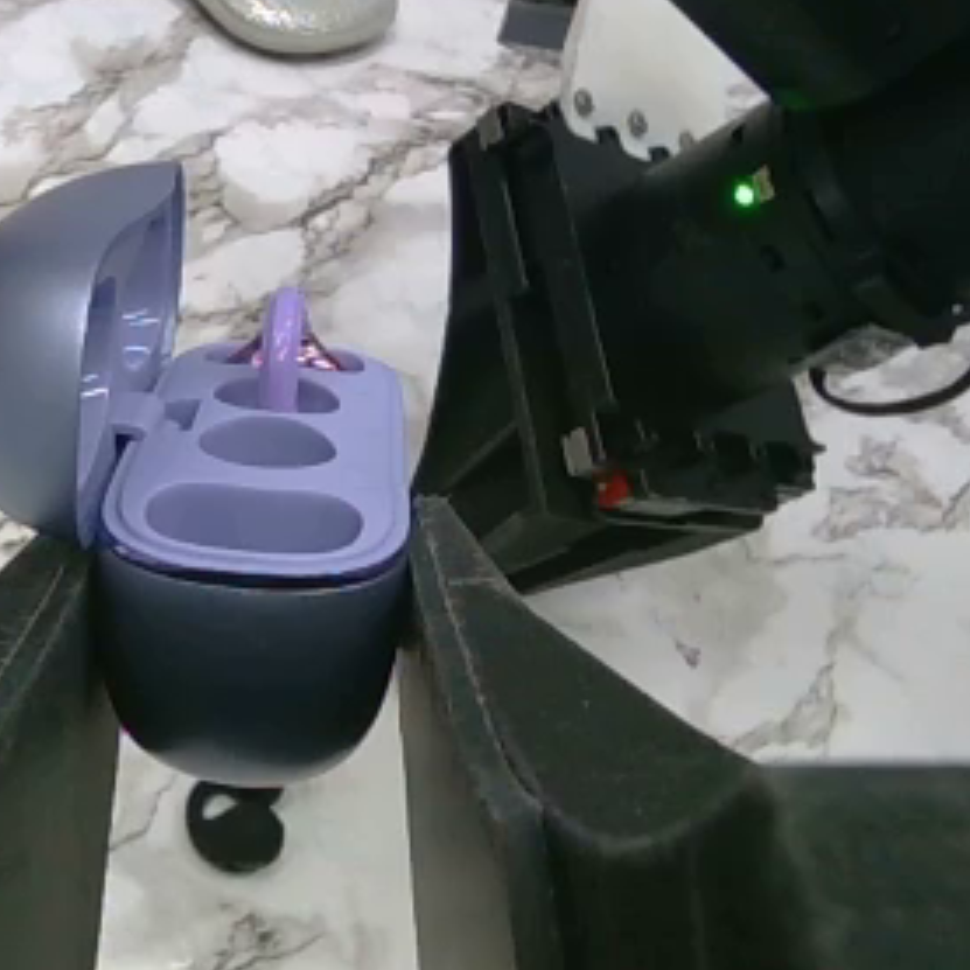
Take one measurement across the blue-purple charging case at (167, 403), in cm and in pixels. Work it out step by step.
Physical size ≈ 5.5 cm
Edge pixels: (38, 200), (370, 724)
Size in pixels = √((370 - 38)² + (724 - 200)²) = 620 px
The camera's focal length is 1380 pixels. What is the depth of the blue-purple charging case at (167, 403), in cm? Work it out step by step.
Distance = focal length × physical size / size in pixels = 1380 × 5.5 / 620 = 12.2 cm
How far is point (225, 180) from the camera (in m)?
0.48
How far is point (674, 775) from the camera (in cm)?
7.5
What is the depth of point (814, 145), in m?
0.26
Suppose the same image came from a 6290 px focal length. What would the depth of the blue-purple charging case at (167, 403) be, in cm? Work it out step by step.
Distance = focal length × physical size / size in pixels = 6290 × 5.5 / 620 = 55.8 cm
